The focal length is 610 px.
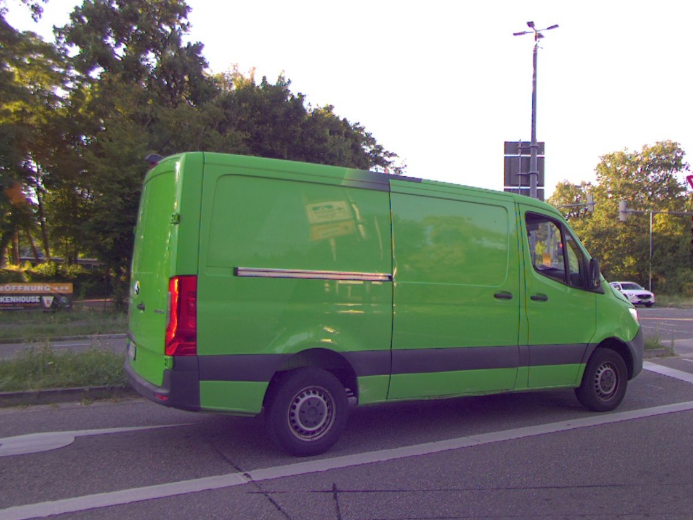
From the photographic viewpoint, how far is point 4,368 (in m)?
7.29

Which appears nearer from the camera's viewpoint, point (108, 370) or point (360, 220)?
point (360, 220)

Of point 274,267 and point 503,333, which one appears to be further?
point 503,333

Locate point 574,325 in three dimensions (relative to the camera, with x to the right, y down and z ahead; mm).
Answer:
(2464, 672, 6439)

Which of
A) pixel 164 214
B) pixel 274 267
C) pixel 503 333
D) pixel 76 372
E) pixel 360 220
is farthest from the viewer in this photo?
pixel 76 372

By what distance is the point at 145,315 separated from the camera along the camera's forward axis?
4712 mm

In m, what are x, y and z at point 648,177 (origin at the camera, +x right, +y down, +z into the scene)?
(37.48, -9.80, 73.85)

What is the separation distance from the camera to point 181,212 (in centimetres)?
451

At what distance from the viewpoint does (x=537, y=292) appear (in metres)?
6.19

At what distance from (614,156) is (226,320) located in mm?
80696

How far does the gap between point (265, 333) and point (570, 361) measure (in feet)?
11.5

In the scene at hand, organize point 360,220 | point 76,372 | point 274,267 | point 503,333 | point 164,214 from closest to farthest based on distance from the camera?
point 164,214 < point 274,267 < point 360,220 < point 503,333 < point 76,372

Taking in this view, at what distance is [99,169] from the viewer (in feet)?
76.4

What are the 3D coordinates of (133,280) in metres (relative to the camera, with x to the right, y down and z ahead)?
(-1.75, 0.17, 5.08)

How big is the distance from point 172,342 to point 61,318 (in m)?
14.9

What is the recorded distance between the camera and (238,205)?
15.5 feet

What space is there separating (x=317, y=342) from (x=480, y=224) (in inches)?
81.5

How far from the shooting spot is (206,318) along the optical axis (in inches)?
179

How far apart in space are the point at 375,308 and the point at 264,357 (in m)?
1.04

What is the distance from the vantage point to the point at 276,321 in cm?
478

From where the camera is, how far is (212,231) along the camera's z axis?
4.64 metres

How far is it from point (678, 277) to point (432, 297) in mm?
69164

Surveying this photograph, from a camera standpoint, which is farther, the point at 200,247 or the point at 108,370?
the point at 108,370
